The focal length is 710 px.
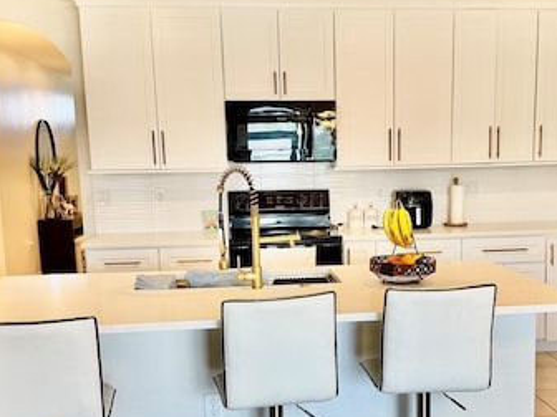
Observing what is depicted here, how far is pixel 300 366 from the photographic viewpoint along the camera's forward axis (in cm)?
228

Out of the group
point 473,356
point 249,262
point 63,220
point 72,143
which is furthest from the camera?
point 72,143

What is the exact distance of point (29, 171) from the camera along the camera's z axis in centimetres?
816

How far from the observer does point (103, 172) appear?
4.82 meters

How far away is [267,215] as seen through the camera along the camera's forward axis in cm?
503

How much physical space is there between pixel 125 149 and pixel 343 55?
1566mm

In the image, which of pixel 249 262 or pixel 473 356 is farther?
pixel 249 262

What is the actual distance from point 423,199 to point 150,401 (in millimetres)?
2911

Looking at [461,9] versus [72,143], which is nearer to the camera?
[461,9]

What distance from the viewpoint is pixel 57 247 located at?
7883 mm

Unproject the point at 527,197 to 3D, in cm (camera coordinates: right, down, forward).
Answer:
(189, -8, 528)

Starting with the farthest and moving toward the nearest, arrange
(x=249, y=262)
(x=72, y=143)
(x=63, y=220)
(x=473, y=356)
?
(x=72, y=143) → (x=63, y=220) → (x=249, y=262) → (x=473, y=356)

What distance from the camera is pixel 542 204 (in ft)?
17.4

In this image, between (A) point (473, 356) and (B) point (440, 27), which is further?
(B) point (440, 27)

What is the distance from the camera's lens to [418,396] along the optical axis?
8.25 ft

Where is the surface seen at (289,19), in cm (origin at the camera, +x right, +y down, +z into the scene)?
(8, -122, 476)

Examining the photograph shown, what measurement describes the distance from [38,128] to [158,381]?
6.68 meters

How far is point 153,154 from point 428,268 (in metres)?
2.48

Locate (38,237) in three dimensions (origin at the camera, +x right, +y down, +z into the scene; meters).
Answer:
(-2.67, 0.34, 8.15)

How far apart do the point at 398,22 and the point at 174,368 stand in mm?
3037

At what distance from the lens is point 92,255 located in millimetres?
4579

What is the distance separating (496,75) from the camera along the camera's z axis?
486 centimetres

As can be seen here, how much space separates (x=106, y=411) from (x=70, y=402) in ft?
0.48
